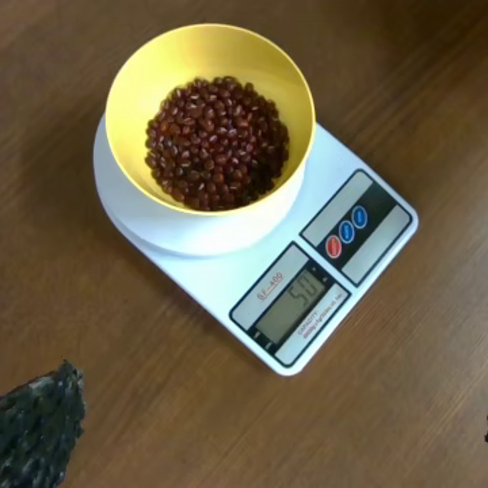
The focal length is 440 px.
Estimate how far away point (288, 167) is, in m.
0.286
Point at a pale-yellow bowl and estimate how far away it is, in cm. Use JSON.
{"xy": [206, 49], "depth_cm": 27.9}
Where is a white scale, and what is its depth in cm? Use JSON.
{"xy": [297, 266], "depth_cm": 30.5}
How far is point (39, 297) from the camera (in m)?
0.309
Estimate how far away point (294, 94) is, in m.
0.276
